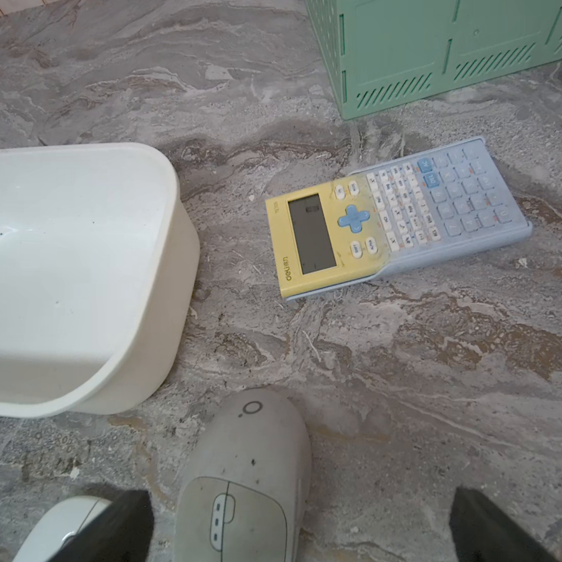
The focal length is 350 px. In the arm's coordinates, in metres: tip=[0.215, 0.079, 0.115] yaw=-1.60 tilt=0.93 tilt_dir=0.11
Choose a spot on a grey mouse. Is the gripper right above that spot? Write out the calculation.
Grey mouse: at (246, 478)
Spot straight below the gripper: (342, 500)
Error right in the picture ≈ -0.043 m
Error up in the picture ≈ 0.009 m
Picture right, in the arm's axes = (cos(yaw), sin(yaw)) = (cos(-1.60), sin(-1.60)) = (-0.029, -1.000)
Picture up, in the arm's axes = (-sin(yaw), cos(yaw)) = (1.000, -0.029)
Move = error right * picture right + error up * picture up = -0.043 * (-0.029, -1.000) + 0.009 * (1.000, -0.029) = (0.010, 0.043) m
New position = tip + move = (0.215, 0.079) + (0.010, 0.043) = (0.225, 0.122) m
Distance to move = sqrt(0.010^2 + 0.043^2) = 0.044 m
Lined up (within 0.02 m)? 0.044 >= 0.02, so no
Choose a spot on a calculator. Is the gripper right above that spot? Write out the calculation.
Calculator: at (416, 211)
Spot straight below the gripper: (342, 500)
Error right in the picture ≈ 0.057 m
Error up in the picture ≈ 0.165 m
Picture right, in the arm's axes = (cos(yaw), sin(yaw)) = (cos(-1.60), sin(-1.60)) = (-0.029, -1.000)
Picture up, in the arm's axes = (-sin(yaw), cos(yaw)) = (1.000, -0.029)
Move = error right * picture right + error up * picture up = 0.057 * (-0.029, -1.000) + 0.165 * (1.000, -0.029) = (0.163, -0.062) m
New position = tip + move = (0.215, 0.079) + (0.163, -0.062) = (0.378, 0.017) m
Distance to move = sqrt(0.163^2 + (-0.062)^2) = 0.174 m
Lined up (within 0.02 m)? 0.174 >= 0.02, so no
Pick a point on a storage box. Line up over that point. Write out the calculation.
Storage box: at (402, 50)
Spot straight below the gripper: (342, 500)
Error right in the picture ≈ 0.060 m
Error up in the picture ≈ 0.281 m
Picture right, in the arm's axes = (cos(yaw), sin(yaw)) = (cos(-1.60), sin(-1.60)) = (-0.029, -1.000)
Picture up, in the arm's axes = (-sin(yaw), cos(yaw)) = (1.000, -0.029)
Move = error right * picture right + error up * picture up = 0.060 * (-0.029, -1.000) + 0.281 * (1.000, -0.029) = (0.279, -0.068) m
New position = tip + move = (0.215, 0.079) + (0.279, -0.068) = (0.494, 0.011) m
Distance to move = sqrt(0.279^2 + (-0.068)^2) = 0.287 m
Lined up already (within 0.02 m)? 0.287 >= 0.02, so no
